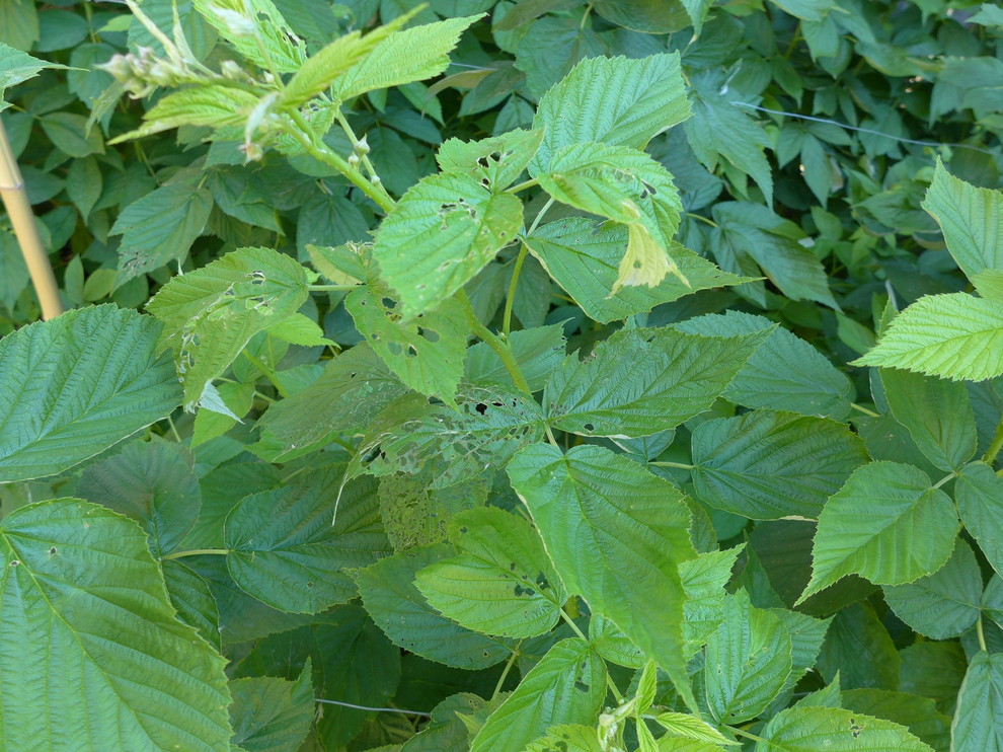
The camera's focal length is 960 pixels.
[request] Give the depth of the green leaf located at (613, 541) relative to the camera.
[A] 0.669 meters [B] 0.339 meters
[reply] B
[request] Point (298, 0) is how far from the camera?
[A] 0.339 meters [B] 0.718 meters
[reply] B
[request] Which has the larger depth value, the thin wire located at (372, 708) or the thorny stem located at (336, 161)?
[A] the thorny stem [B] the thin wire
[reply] B
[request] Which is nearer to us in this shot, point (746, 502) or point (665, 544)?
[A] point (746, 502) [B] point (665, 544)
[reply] B
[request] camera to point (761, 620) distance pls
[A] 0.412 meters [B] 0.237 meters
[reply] A
